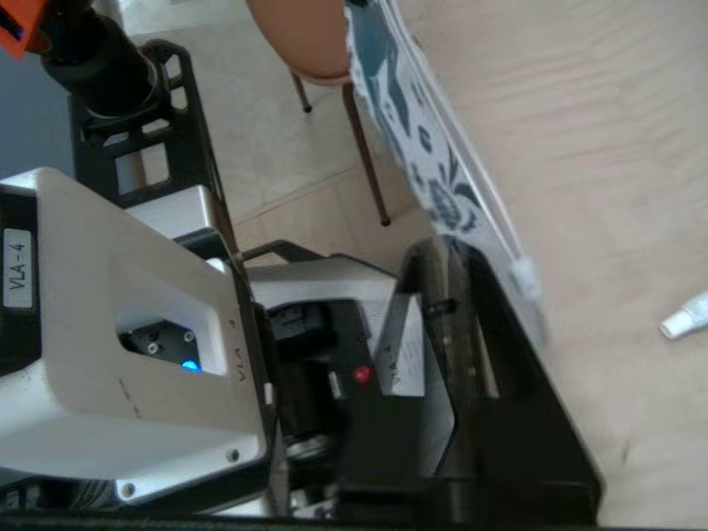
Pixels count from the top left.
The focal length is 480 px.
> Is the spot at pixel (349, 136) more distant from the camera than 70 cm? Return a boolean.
true
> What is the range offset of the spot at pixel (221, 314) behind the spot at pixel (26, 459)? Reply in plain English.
The gap is 17.1 cm.
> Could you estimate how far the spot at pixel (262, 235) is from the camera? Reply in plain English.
Close to 126.9 cm.
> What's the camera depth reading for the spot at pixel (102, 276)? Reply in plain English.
The depth is 29.1 cm.
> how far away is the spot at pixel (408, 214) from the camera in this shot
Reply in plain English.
114.4 cm from the camera.
